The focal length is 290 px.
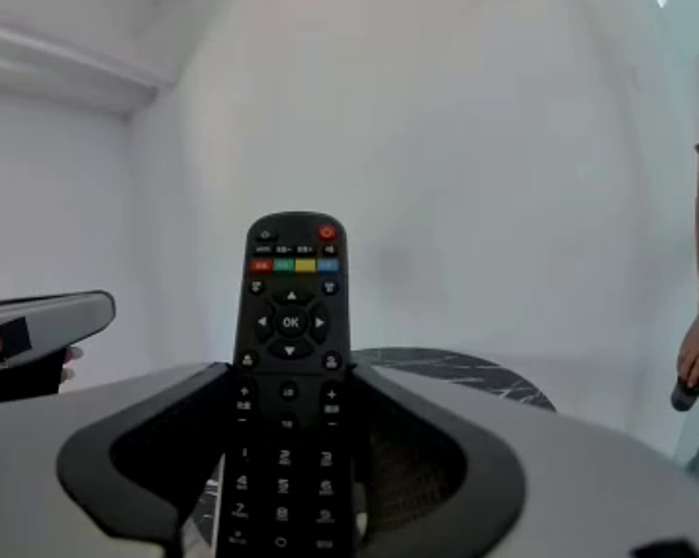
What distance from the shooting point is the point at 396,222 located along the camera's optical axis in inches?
36.98

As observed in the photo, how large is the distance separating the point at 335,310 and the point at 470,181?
0.86 m

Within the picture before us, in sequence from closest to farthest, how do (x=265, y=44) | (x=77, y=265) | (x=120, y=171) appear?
(x=265, y=44)
(x=77, y=265)
(x=120, y=171)

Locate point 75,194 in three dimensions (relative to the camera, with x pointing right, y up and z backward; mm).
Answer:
(-1433, 391, -1111)

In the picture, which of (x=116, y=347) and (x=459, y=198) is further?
(x=116, y=347)

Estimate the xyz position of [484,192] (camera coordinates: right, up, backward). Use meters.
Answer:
(0.404, 0.240, -0.828)

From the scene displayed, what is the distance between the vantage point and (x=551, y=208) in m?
0.78

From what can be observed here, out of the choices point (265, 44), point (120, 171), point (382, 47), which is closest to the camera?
point (382, 47)

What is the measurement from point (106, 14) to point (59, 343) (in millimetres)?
2299

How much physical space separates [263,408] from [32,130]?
1.87 m

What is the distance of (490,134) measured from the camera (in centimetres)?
78.0

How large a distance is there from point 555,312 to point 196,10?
2029 millimetres

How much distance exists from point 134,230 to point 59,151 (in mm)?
621

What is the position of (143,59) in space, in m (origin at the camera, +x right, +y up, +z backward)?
(-0.959, 1.024, -0.945)

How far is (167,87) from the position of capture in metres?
1.16

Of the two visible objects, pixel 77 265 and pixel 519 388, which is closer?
pixel 519 388

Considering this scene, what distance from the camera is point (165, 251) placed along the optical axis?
1.38 m

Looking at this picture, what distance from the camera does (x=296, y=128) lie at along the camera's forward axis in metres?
0.98

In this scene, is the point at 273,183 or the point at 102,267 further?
the point at 102,267

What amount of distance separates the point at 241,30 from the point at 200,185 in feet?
2.44

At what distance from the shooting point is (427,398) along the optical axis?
3.43 inches

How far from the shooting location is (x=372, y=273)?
100.3cm

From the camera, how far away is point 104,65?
0.84 meters
